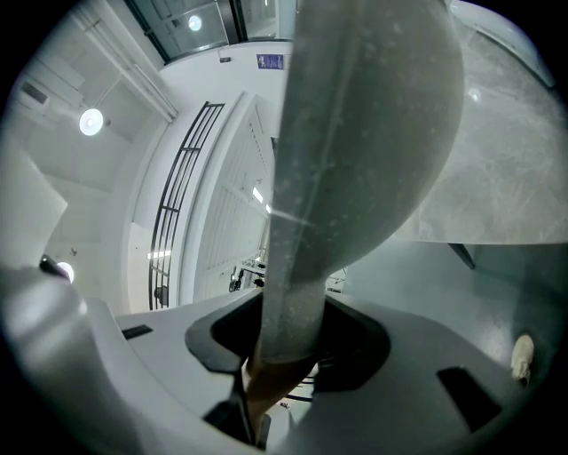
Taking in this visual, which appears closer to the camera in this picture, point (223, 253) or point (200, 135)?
point (200, 135)

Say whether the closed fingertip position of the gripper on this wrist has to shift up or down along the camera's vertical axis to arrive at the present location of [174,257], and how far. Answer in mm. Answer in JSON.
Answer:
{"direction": "down", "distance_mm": 496}

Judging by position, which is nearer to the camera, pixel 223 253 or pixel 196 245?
pixel 196 245

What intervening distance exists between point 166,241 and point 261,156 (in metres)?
4.049

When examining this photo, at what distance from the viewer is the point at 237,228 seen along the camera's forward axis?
3.941 meters

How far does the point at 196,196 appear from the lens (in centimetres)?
204.6

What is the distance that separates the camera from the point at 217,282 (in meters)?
3.193

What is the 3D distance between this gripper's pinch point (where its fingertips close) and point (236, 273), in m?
2.300

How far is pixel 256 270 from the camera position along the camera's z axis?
2078 millimetres

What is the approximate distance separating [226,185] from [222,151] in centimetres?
91.3

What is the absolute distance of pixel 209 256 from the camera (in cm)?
275.8

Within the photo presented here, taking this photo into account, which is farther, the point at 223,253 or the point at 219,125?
the point at 223,253

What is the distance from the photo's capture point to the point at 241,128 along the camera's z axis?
225.4 centimetres

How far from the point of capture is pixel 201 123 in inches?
92.34

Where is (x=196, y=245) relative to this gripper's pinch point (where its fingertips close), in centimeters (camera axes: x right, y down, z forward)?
(-150.6, 28.1, 191.0)

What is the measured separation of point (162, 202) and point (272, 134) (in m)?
3.291

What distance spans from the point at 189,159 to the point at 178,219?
1.315 metres

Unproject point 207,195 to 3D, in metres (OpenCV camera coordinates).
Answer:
(-1.328, -0.506, 2.048)

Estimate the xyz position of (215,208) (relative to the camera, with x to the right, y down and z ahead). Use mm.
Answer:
(-1291, -320, 2272)

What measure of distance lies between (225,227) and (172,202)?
4.591ft

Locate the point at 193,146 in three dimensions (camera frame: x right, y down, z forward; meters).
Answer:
(-1.980, -1.714, 2.304)

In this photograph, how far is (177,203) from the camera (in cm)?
222.5

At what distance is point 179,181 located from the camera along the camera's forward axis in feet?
7.426

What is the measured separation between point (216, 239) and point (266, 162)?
11.910 ft
